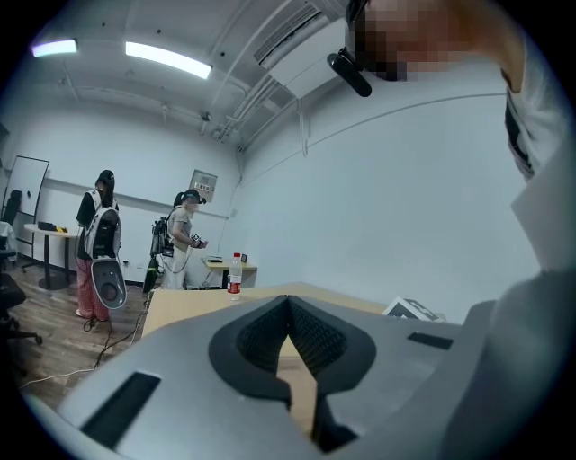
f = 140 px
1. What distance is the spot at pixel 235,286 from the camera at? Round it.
0.59 m or so.
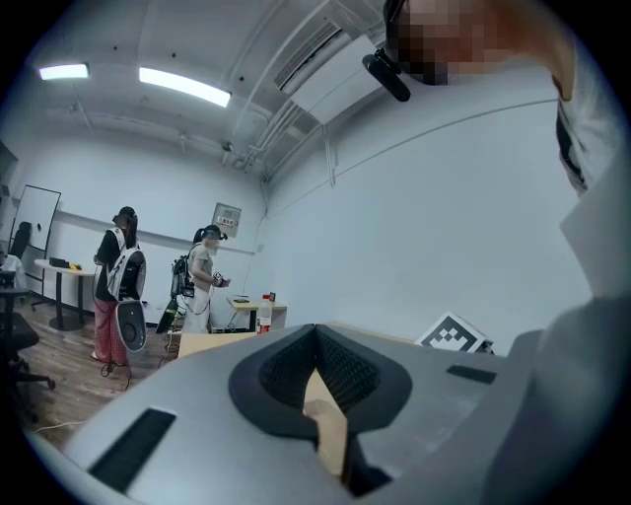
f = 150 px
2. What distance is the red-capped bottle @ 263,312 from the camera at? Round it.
0.64 m or so.
